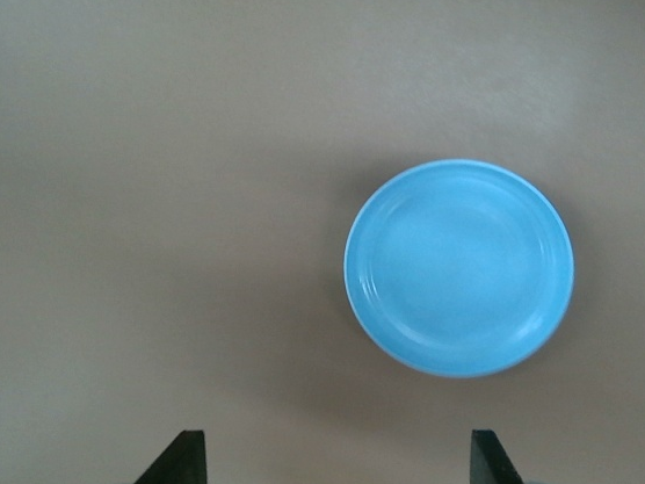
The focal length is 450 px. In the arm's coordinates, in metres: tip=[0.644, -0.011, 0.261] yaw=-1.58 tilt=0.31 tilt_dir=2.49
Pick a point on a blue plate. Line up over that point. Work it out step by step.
Blue plate: pixel (458, 261)
Going straight down, the gripper lands at: (410, 244)
Offset right in the image ≈ 0.044 m
Offset up in the image ≈ -0.015 m
Image right, in the arm's axes = (cos(yaw), sin(yaw)) = (cos(-1.58), sin(-1.58)) = (-0.009, -1.000)
Image up, in the arm's axes = (-sin(yaw), cos(yaw)) = (1.000, -0.009)
Move = offset right × image right + offset up × image up = 0.044 × (-0.009, -1.000) + (-0.015) × (1.000, -0.009) = (-0.015, -0.044) m
Target = tip + move = (0.644, -0.011) + (-0.015, -0.044) = (0.629, -0.055) m
Length of the move = √((-0.015)² + (-0.044)²) = 0.046 m
Lined up before the move (within 0.02 m)? 0.046 ≥ 0.02, so no
